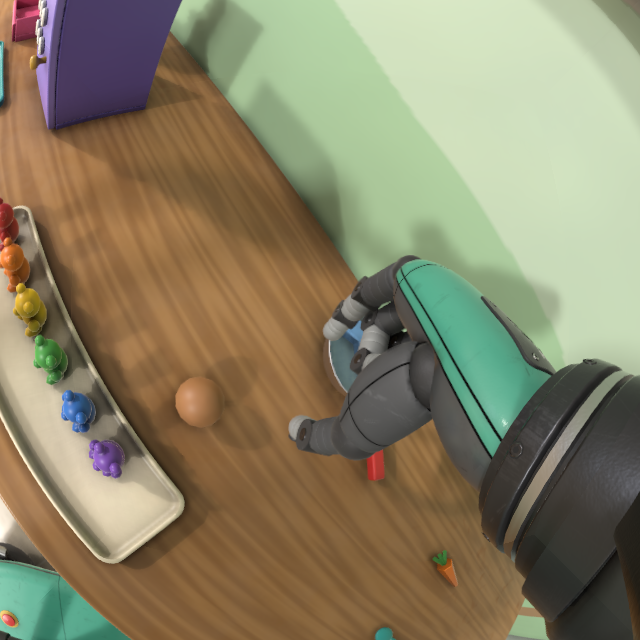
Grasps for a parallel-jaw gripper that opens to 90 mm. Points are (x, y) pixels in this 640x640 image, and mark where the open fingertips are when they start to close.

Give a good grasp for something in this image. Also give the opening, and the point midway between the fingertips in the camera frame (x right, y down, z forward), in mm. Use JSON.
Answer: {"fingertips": [[431, 586], [454, 557]], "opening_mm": 61, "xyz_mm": [168, 343, 313]}

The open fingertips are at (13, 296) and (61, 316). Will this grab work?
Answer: Yes

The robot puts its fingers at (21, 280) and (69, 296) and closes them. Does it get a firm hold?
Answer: No

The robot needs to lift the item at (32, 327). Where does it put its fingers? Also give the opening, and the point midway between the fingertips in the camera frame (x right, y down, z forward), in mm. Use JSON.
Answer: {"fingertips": [[11, 310], [55, 322]], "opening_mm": 42, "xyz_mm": [-213, -3, 168]}

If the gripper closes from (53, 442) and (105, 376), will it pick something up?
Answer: Yes

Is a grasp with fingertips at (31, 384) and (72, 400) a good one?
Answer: No

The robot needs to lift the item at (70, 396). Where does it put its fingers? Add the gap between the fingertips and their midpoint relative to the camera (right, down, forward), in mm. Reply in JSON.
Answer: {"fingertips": [[71, 438], [91, 382]], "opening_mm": 44, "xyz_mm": [-168, 64, 173]}

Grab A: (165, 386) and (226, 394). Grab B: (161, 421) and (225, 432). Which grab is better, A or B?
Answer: A

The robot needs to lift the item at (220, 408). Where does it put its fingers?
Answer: [[180, 369], [211, 438]]

